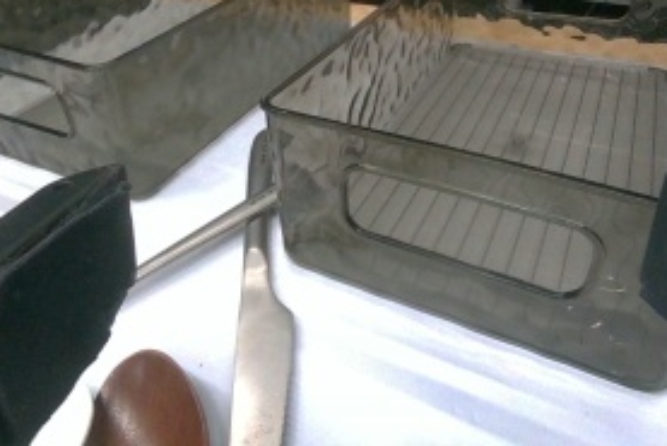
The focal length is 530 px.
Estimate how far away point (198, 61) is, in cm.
28.0
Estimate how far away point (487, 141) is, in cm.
29.8
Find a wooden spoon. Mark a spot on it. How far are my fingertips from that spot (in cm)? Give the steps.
Where the fingertips would meet: at (375, 186), depth ≈ 11.2 cm
Wooden spoon: at (148, 413), depth ≈ 15.7 cm
Ahead = object depth - fingertip depth = 15.7 - 11.2 = 4.5 cm
Right of the fingertips ≈ -6.5 cm
Down from the fingertips ≈ 7.1 cm
Distance = √(ahead² + right² + down²) = √(4.5² + (-6.5)² + 7.1²) = 10.6 cm
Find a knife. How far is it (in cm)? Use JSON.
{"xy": [266, 343], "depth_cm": 19.0}
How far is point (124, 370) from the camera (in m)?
0.168
